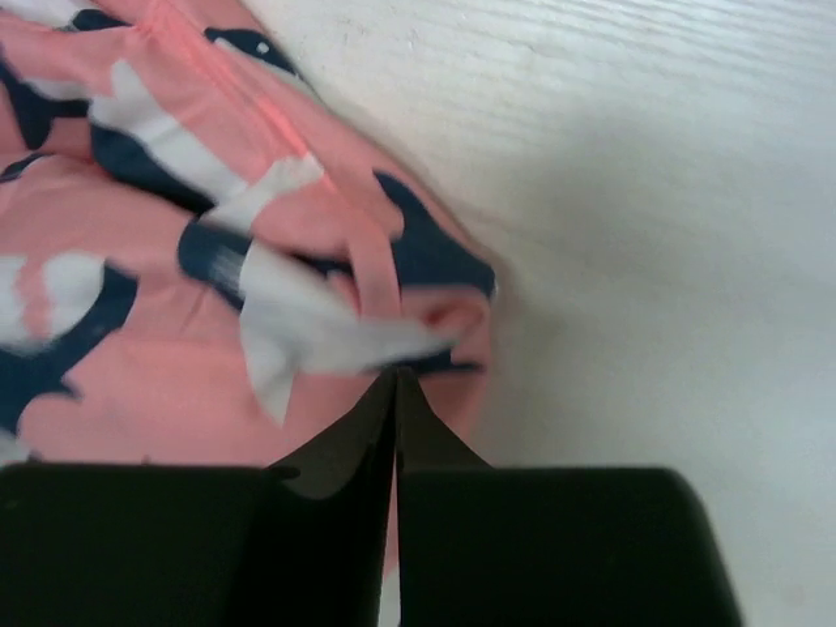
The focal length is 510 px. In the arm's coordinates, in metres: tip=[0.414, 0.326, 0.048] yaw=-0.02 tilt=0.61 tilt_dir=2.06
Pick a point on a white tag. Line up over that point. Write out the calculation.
White tag: pixel (325, 341)
Where the gripper would land: (428, 340)
Error right in the picture ≈ -0.016 m
Error up in the picture ≈ 0.015 m
Picture right, in the arm's axes = (cos(yaw), sin(yaw)) = (cos(-0.02), sin(-0.02)) = (1.000, -0.020)
Picture up, in the arm's axes = (-sin(yaw), cos(yaw)) = (0.020, 1.000)
Move = error right · picture right + error up · picture up = -0.016 · (1.000, -0.020) + 0.015 · (0.020, 1.000) = (-0.016, 0.015) m
Target = tip + move = (0.414, 0.326) + (-0.016, 0.015) = (0.398, 0.341) m
Length of the move = √((-0.016)² + 0.015²) = 0.022 m
Lined up before the move (within 0.02 m)? 0.022 ≥ 0.02, so no
